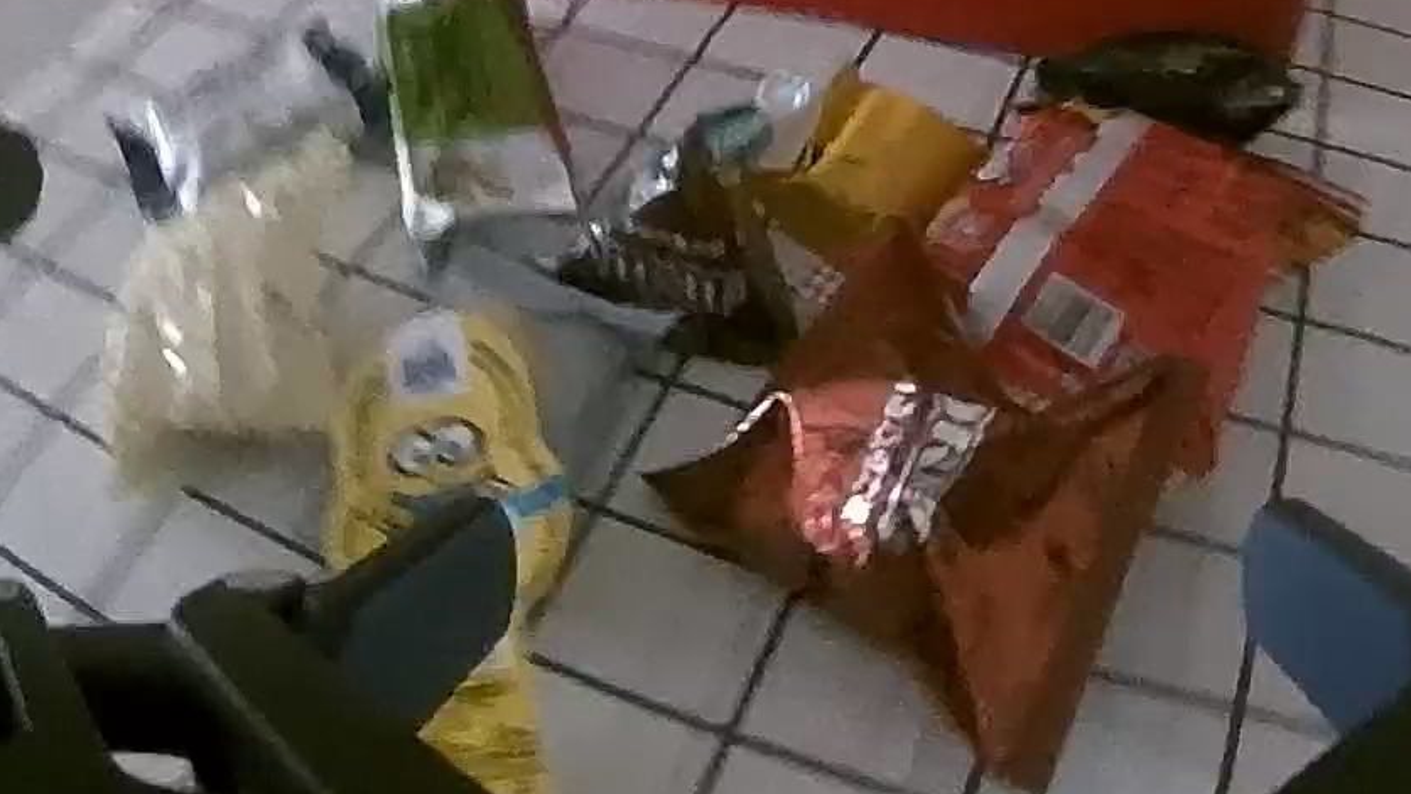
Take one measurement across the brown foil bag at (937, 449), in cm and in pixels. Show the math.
Actual size ≈ 7.7 cm
Opposite edges: (801, 341), (1118, 593)
Apparent size = √((1118 - 801)² + (593 - 341)²) = 405 px
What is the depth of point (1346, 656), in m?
0.105
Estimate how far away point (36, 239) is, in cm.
30.5
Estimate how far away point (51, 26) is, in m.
0.379
